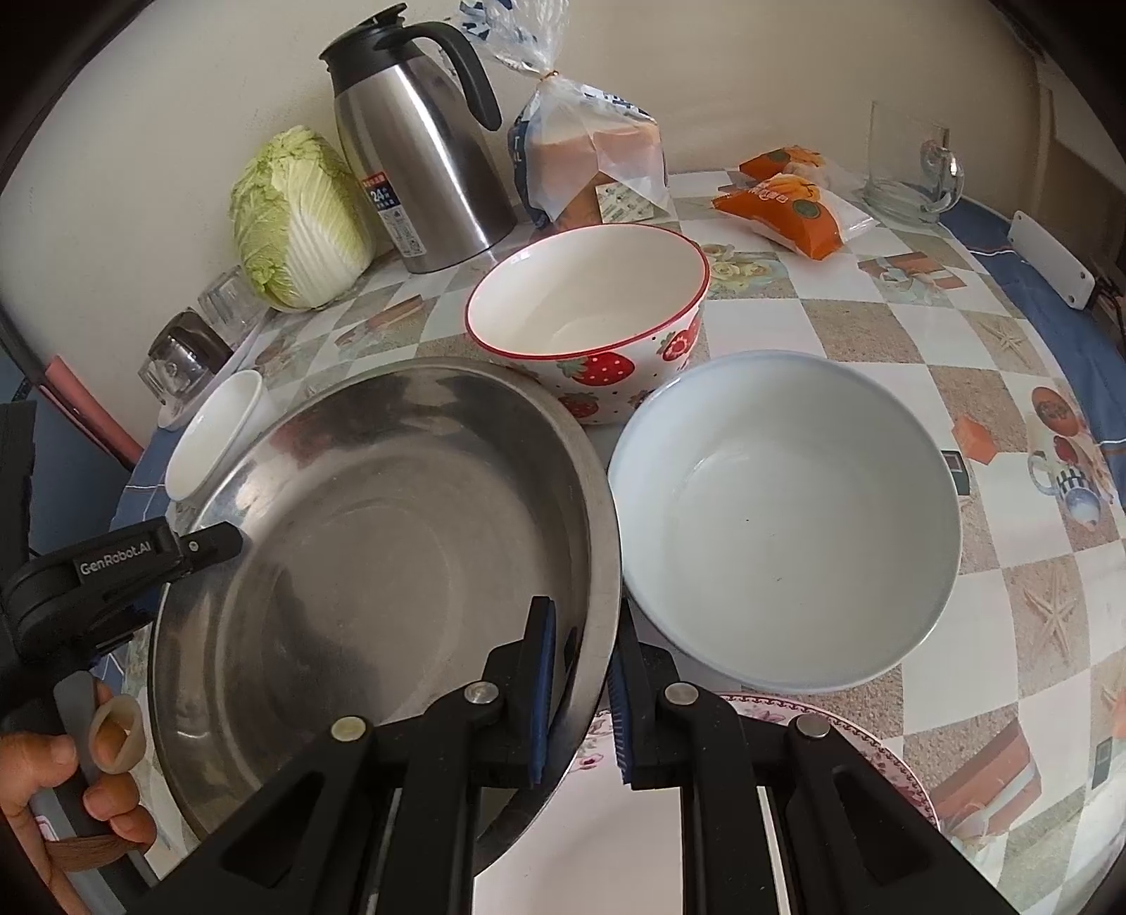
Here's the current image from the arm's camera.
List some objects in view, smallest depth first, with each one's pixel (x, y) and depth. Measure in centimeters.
- white bowl: [787, 524], 14.8 cm
- orange snack package: [789, 210], 22.5 cm
- strawberry patterned bowl: [602, 317], 25.2 cm
- small white bowl: [228, 422], 26.8 cm
- orange snack package: [765, 166], 28.4 cm
- clear glass mug: [230, 305], 42.7 cm

